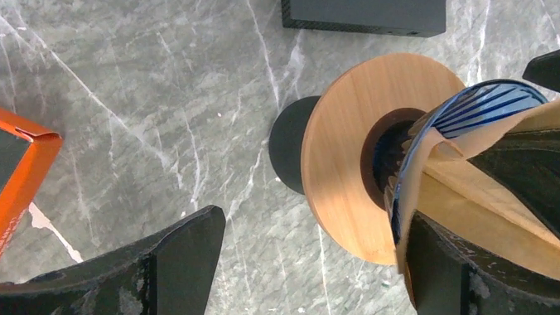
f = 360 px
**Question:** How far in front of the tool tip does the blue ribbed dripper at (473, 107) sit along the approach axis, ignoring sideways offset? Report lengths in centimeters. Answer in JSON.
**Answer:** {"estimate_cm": 3.1}

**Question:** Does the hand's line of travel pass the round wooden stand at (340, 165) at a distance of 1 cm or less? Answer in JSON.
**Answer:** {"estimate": false}

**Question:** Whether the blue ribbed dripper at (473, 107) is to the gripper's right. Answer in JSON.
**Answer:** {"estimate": true}

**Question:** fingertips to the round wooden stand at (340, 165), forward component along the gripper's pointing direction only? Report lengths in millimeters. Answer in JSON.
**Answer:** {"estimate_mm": 39}

